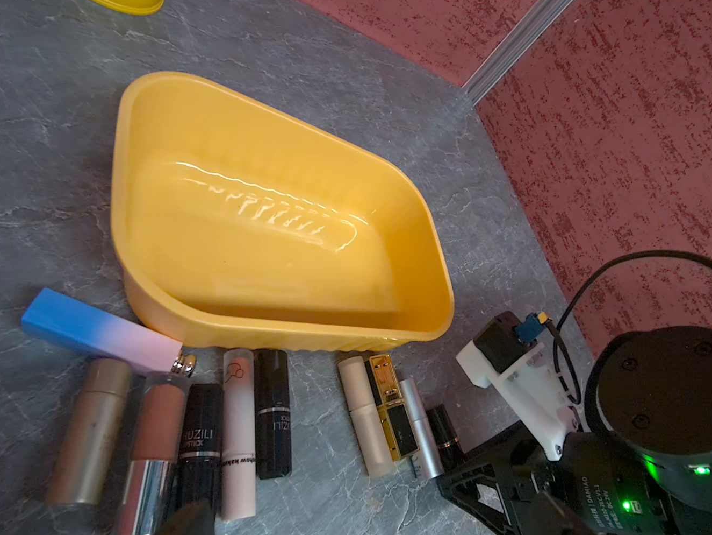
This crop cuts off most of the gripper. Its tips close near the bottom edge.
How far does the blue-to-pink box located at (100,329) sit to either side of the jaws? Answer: left: 14.3 centimetres
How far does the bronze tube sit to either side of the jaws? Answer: left: 13.4 centimetres
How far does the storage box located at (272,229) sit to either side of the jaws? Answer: left: 8.3 centimetres
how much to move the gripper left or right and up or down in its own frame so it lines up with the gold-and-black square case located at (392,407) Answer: right: 1.6 centimetres and down: 10.1 centimetres
